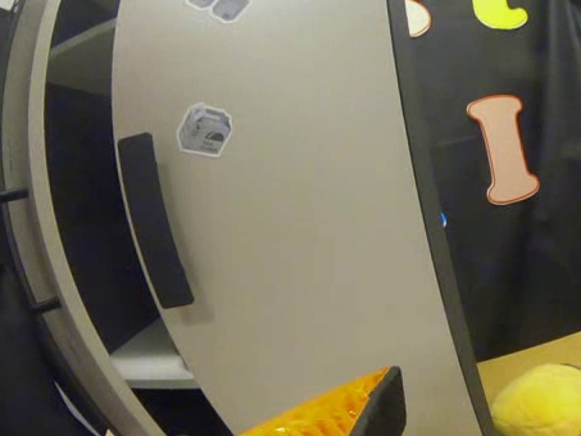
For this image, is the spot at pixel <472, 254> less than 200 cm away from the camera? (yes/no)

Yes

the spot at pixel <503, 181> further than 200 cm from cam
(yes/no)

No

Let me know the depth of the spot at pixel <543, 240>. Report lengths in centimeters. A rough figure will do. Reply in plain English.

The z-distance from the camera to the spot at pixel <543, 240> is 92 cm.

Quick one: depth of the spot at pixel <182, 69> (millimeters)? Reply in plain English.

In this image, the depth of the spot at pixel <182, 69> is roughly 297 mm.

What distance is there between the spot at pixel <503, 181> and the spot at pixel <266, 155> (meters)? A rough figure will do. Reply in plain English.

The spot at pixel <503, 181> and the spot at pixel <266, 155> sit about 0.80 m from each other.

